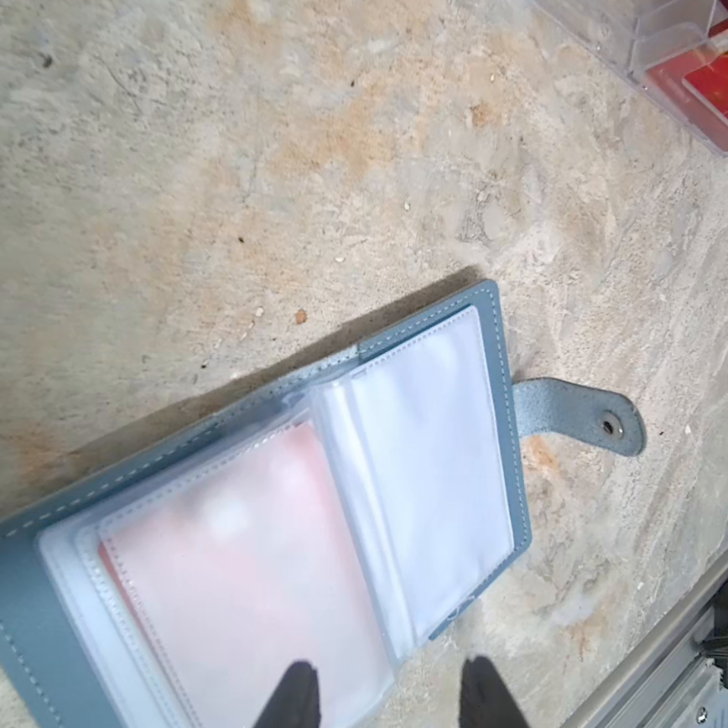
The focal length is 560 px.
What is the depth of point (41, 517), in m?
0.116
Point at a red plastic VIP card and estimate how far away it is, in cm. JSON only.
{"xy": [726, 80], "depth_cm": 23.1}
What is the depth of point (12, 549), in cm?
11.3
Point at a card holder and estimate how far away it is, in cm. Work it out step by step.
Pixel: (312, 527)
Edge pixels: (32, 712), (570, 384)
Span in the image = sqrt((570 - 32)^2 + (712 - 384)^2) = 630 px
Physical span: about 17.6 cm
Depth = focal length * physical span / span in the image = 560 * 17.6 / 630 = 15.6 cm
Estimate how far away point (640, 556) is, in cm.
29.8
